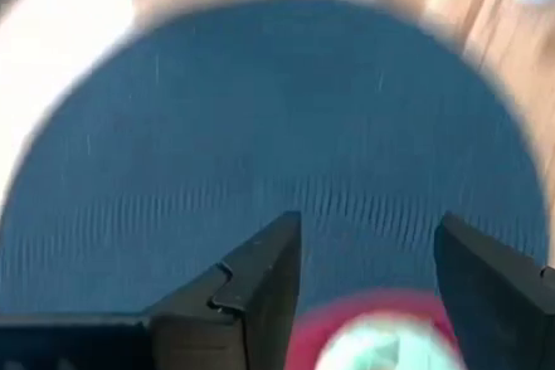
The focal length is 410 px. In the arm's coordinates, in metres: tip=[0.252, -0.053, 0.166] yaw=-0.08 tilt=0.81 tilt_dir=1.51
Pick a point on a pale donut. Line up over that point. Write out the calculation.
Pale donut: at (374, 355)
Spot straight below the gripper: (359, 307)
Error right in the image ~ 0.007 m
Error up in the image ~ -0.027 m
Image right, in the arm's axes = (cos(yaw), sin(yaw)) = (cos(-0.08), sin(-0.08)) = (0.997, -0.080)
Image up, in the arm's axes = (-sin(yaw), cos(yaw)) = (0.080, 0.997)
Move = error right * image right + error up * image up = 0.007 * (0.997, -0.080) + (-0.027) * (0.080, 0.997) = (0.005, -0.027) m
Target = tip + move = (0.252, -0.053) + (0.005, -0.027) = (0.257, -0.080) m
Distance to move = sqrt(0.005**2 + (-0.027)**2) = 0.027 m
Lined up to begin with (within 0.02 m)? 0.027 >= 0.02, so no
